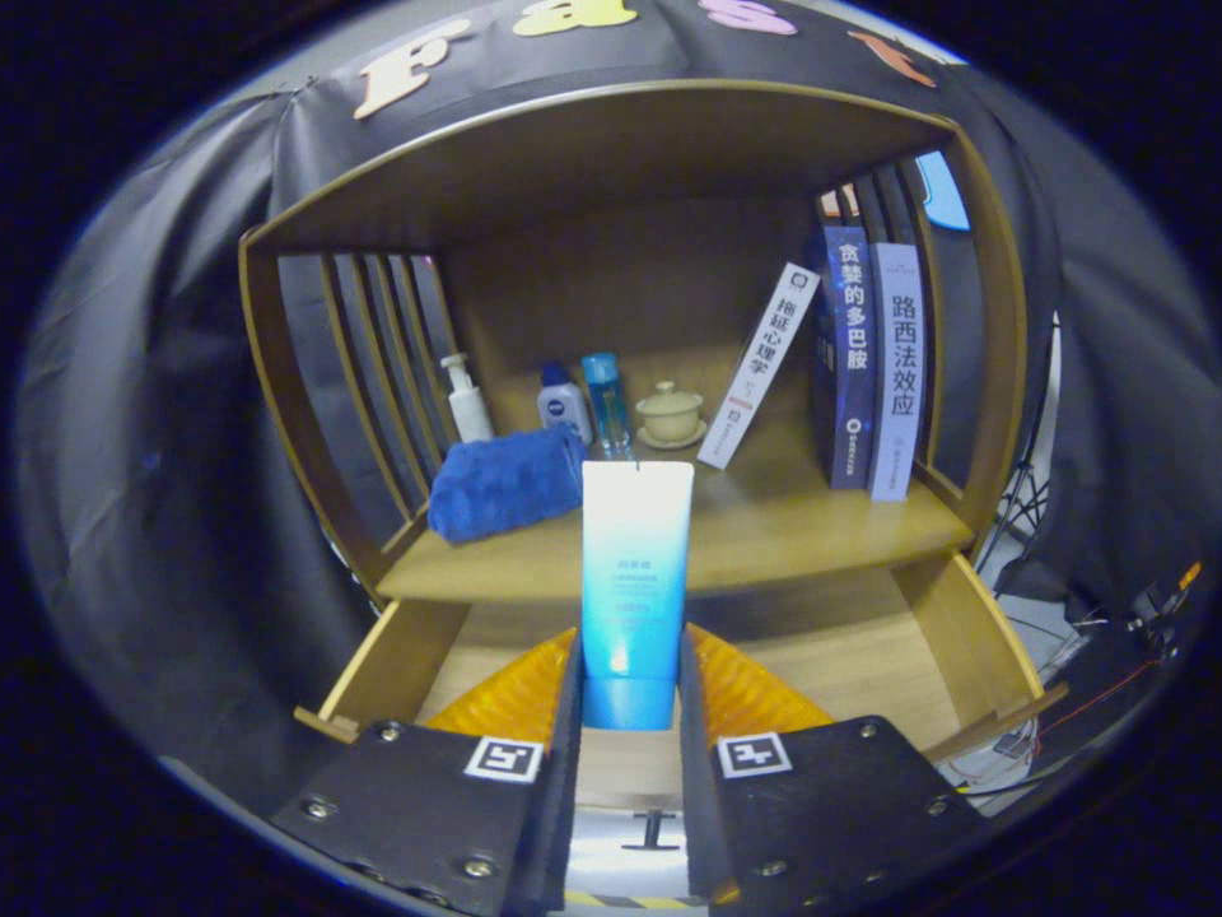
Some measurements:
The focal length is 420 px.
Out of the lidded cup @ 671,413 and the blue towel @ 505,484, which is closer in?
the blue towel
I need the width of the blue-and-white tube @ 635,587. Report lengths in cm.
3.4 centimetres
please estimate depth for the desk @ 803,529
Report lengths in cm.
32.9 centimetres
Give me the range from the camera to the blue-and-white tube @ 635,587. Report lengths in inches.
5.1 inches
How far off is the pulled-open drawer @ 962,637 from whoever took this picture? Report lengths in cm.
23.9 centimetres
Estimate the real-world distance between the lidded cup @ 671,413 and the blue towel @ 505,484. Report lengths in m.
0.213 metres
